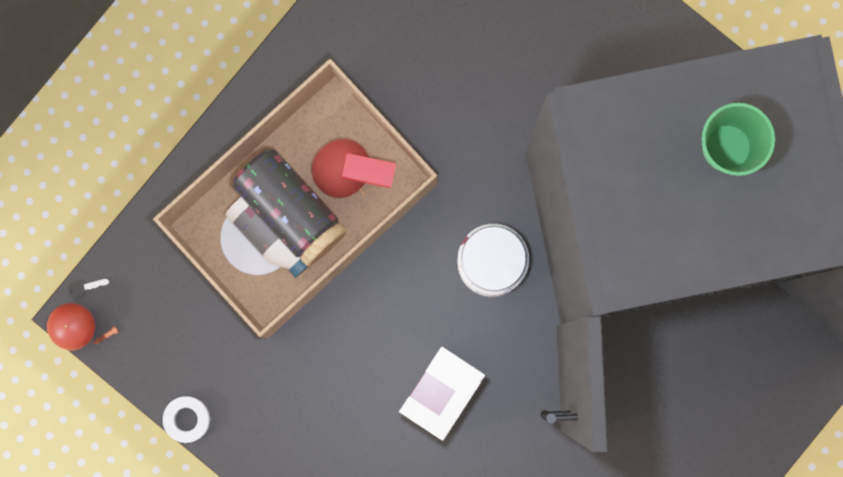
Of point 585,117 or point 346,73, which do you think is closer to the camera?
point 585,117

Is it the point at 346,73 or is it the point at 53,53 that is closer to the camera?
the point at 346,73

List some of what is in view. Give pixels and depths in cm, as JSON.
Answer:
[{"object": "jar", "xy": [288, 207], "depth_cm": 253.7}, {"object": "box", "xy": [441, 394], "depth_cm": 246.8}]

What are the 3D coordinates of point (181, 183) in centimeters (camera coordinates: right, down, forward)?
(-31.6, -7.3, 266.2)

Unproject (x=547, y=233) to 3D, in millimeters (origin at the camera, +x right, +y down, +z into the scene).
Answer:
(158, -7, 2539)

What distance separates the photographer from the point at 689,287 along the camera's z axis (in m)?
2.04

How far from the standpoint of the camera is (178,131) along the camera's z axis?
130.14 inches

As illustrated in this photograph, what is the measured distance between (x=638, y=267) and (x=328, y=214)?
610 mm

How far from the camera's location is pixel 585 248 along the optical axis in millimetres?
2048

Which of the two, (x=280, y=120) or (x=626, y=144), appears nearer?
(x=626, y=144)

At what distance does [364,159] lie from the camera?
8.404 feet

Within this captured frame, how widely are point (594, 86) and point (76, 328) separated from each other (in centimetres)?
86.5

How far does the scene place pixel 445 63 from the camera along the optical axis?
2666 millimetres

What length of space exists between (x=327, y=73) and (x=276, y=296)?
30.1cm

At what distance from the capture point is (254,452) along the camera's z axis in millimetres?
2640

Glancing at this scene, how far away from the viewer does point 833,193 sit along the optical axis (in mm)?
2048

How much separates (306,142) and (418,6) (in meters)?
0.23

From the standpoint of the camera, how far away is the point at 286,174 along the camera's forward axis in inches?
100.43
